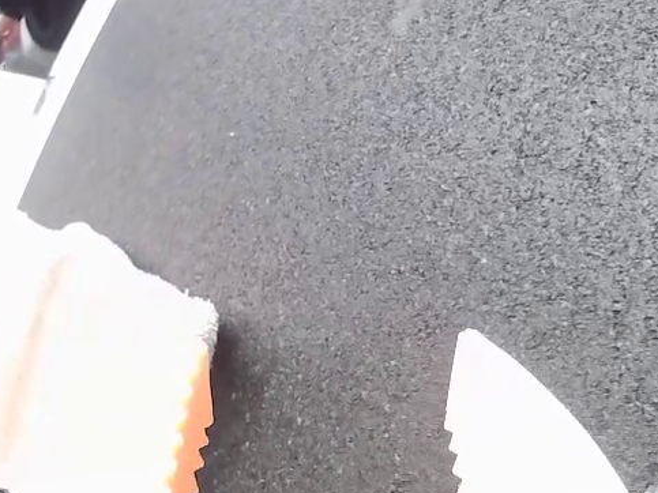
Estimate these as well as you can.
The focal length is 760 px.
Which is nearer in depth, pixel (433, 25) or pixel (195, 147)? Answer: pixel (433, 25)
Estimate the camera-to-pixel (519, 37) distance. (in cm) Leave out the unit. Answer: 20.8
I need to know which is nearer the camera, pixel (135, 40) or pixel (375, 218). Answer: pixel (375, 218)
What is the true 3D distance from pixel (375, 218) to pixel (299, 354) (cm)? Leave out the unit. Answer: 4.9
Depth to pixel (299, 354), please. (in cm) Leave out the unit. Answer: 23.5
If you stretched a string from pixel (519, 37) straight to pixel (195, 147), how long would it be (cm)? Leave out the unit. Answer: 18.3
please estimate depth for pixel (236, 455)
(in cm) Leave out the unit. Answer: 24.1
